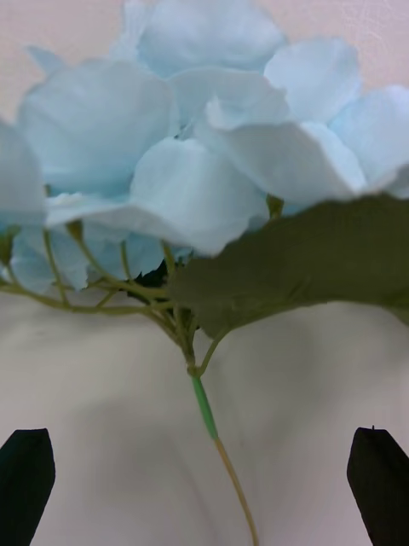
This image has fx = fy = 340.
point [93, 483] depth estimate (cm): 15.8
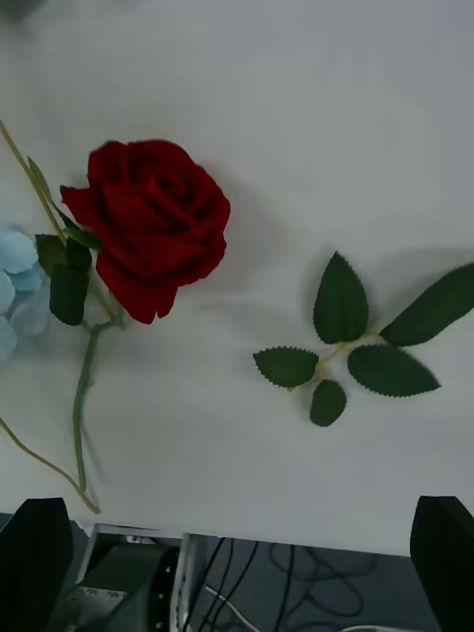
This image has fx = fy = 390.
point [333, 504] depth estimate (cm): 30.9
